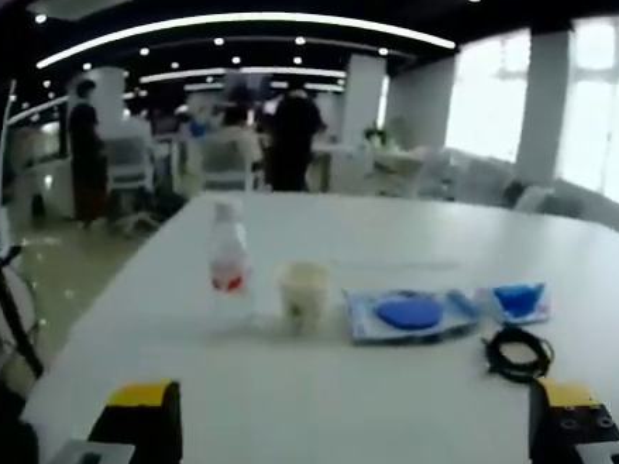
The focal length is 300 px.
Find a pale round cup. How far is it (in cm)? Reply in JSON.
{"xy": [302, 318], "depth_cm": 37.8}
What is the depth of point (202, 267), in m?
0.53
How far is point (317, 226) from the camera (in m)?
0.80
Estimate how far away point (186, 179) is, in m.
3.39
